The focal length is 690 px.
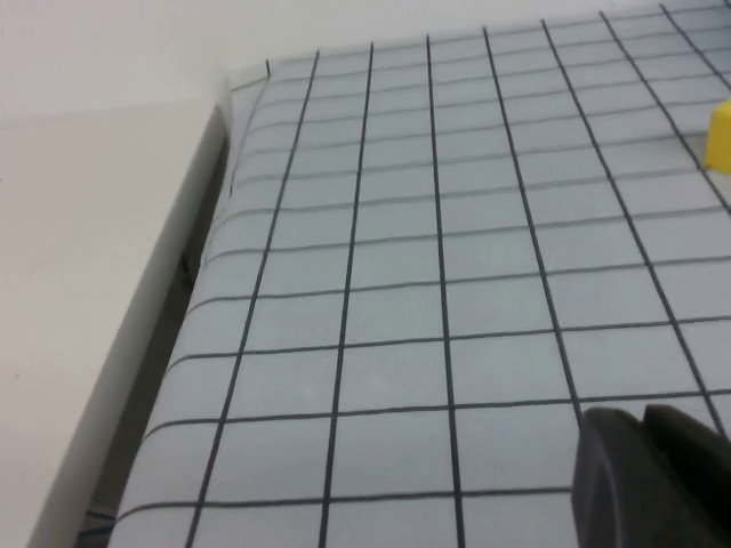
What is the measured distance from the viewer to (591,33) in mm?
588

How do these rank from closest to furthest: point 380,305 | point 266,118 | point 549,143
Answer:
point 380,305, point 549,143, point 266,118

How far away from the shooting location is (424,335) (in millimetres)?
330

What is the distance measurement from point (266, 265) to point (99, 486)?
0.492 ft

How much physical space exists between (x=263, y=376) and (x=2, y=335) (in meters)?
0.202

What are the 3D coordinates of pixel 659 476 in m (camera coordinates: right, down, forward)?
(0.036, 0.025, 0.088)

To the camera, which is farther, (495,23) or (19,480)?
(495,23)

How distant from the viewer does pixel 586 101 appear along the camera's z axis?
0.492 metres

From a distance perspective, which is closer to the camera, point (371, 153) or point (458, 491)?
point (458, 491)

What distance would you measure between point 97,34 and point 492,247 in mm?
486

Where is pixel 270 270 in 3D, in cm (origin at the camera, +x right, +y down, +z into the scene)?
(-5.6, -0.6, 39.3)

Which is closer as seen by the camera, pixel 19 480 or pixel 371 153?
pixel 19 480

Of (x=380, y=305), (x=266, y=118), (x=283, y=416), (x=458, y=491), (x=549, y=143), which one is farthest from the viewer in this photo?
(x=266, y=118)

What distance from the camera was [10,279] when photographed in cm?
48.0

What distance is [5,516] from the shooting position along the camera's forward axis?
314mm

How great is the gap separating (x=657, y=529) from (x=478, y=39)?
606 mm

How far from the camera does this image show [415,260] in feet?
1.239

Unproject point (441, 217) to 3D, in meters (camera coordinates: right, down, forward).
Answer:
(0.043, -0.037, 0.407)

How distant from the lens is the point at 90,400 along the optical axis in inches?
15.03

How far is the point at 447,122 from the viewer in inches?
19.86

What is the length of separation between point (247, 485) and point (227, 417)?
0.040 metres

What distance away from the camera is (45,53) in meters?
0.677

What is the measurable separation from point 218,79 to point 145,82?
0.240ft
